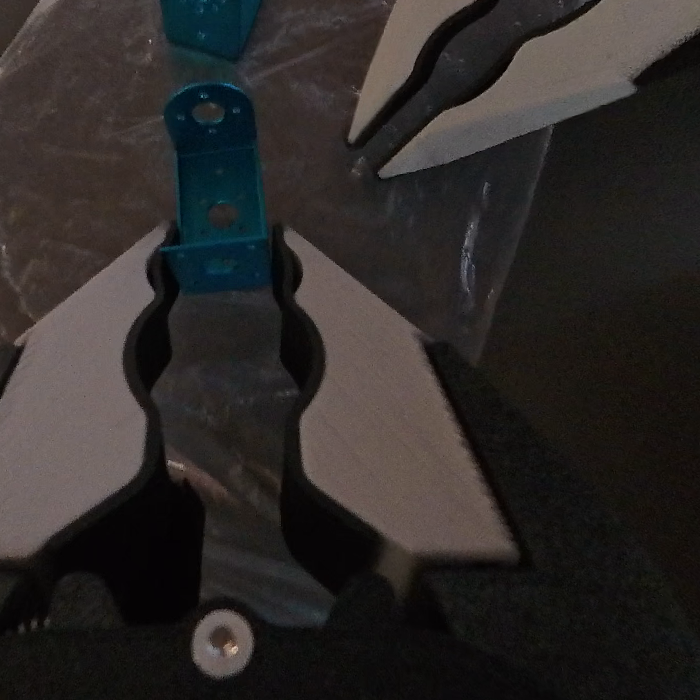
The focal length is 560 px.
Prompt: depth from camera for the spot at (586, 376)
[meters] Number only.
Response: 0.182

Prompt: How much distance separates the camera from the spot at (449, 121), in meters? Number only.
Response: 0.148

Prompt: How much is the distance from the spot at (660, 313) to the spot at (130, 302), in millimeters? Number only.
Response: 160

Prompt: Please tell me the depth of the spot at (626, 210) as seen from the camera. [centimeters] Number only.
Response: 19.4

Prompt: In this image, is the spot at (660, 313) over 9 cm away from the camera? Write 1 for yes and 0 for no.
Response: 1

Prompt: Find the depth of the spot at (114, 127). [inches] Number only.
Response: 6.2

